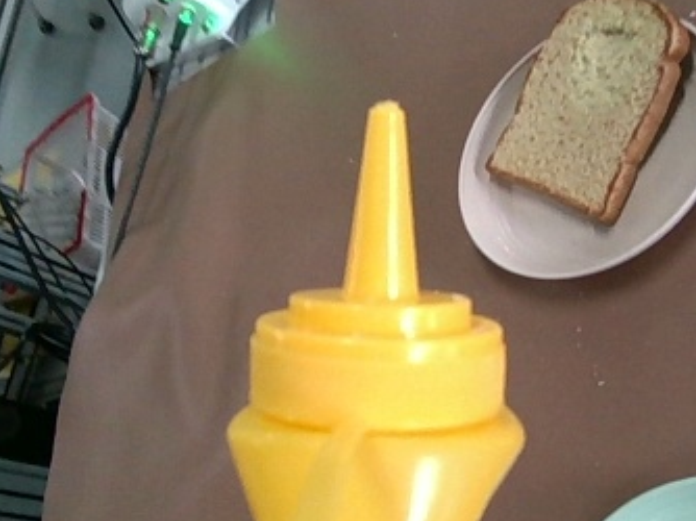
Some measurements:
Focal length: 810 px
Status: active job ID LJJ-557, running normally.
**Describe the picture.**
A yellow squeeze bottle with a pointed nozzle is in front of a brown-covered table, with a slice of bread on a white plate, part of a mint-green item at the lower right, and cables plugged into a device with green lights at the upper left.

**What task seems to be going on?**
Preparing food with a squeeze bottle

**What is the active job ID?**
The active job ID is LJJ-557.

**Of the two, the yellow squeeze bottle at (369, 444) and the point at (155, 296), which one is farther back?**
the point at (155, 296)

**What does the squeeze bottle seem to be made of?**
It seems to be made of plastic.

